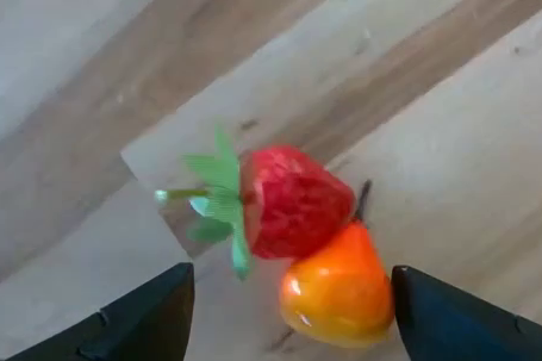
[request] Does the red strawberry at <298, 198> have a width above 1.9 centimeters? Write 1 for yes and 0 for no.
[reply] 1
[request] Does the orange fruit at <336, 293> measure wider than 5 centimeters? Write 1 for yes and 0 for no.
[reply] 0
[request] Is the orange fruit at <336, 293> located up or down from the red strawberry at <298, 198>, as seen in the picture?
[reply] down
